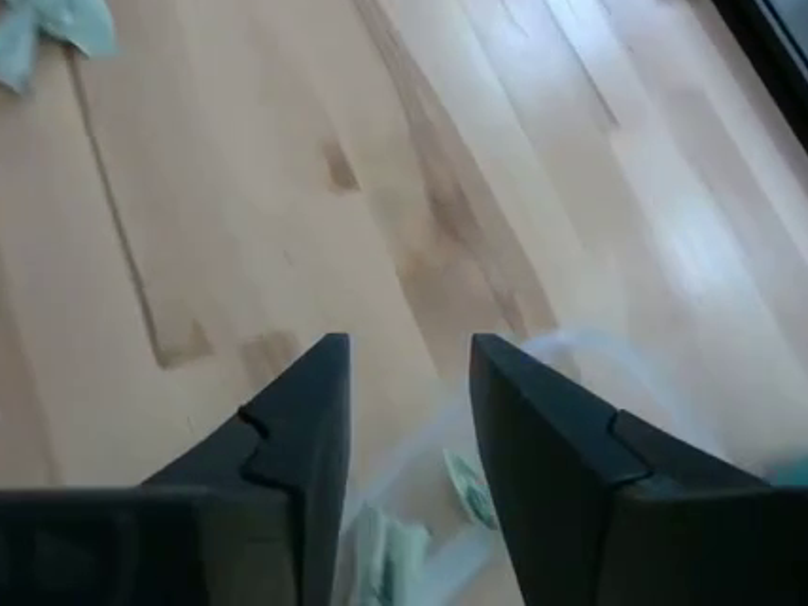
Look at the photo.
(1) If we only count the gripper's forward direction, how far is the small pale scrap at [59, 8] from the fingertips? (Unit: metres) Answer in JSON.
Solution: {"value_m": 0.127}
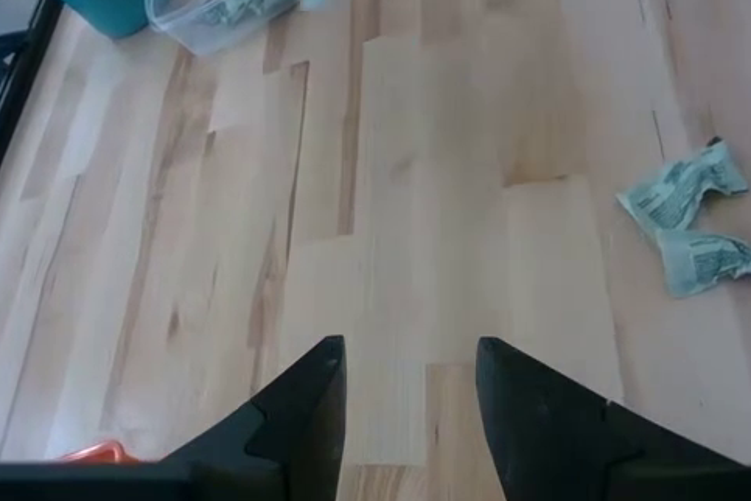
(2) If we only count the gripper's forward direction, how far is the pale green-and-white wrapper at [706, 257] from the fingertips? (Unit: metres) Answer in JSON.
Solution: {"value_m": 0.101}
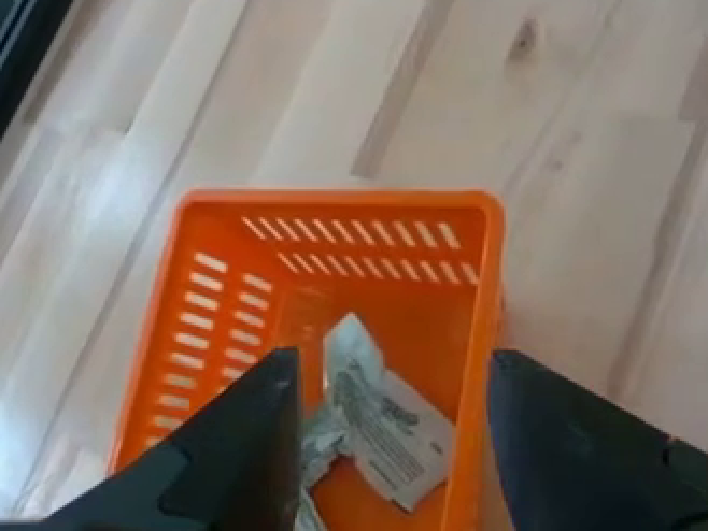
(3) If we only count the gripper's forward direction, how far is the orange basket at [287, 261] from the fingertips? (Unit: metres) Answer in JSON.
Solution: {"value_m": 0.142}
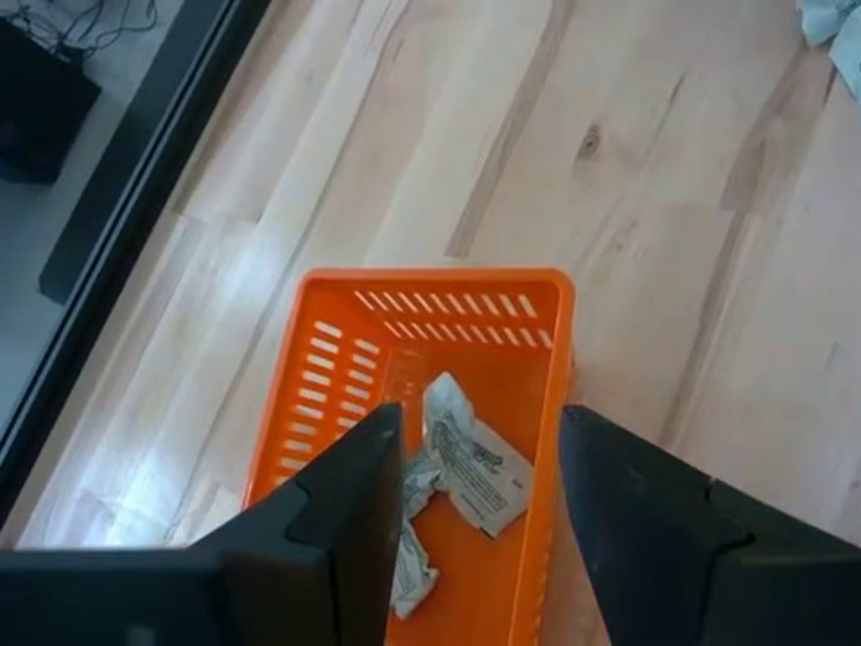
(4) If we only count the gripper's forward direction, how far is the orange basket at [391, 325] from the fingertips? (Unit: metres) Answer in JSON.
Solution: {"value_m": 0.139}
